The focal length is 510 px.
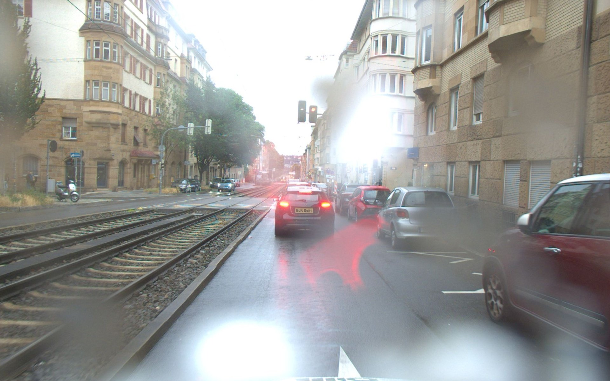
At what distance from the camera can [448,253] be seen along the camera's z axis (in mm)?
11897

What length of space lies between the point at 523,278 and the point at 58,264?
771cm

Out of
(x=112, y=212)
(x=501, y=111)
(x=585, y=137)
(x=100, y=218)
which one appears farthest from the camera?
(x=112, y=212)

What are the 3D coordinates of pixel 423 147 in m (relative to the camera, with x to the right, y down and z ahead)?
(6.22, -2.09, 28.10)

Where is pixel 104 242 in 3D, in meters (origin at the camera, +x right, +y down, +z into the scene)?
(-4.63, 1.17, 11.55)

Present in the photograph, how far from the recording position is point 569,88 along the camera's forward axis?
13.2m

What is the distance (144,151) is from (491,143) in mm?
42632

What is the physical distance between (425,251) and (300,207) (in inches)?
158

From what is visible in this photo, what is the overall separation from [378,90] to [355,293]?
3947 centimetres

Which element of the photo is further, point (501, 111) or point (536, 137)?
point (501, 111)

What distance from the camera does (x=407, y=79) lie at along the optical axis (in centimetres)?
4511

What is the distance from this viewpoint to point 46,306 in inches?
251

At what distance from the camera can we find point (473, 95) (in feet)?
67.4

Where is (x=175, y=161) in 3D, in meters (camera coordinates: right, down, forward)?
(-18.09, -3.32, 69.01)

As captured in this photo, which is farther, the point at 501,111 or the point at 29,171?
the point at 29,171

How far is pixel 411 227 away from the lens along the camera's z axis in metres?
12.3

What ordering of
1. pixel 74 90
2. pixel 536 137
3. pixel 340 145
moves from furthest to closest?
pixel 340 145
pixel 74 90
pixel 536 137

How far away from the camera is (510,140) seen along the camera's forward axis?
660 inches

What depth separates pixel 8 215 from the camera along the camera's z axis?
2115 centimetres

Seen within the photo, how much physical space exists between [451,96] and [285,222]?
1240 cm

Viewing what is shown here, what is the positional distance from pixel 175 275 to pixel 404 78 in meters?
39.7

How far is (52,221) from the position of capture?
15.9 metres
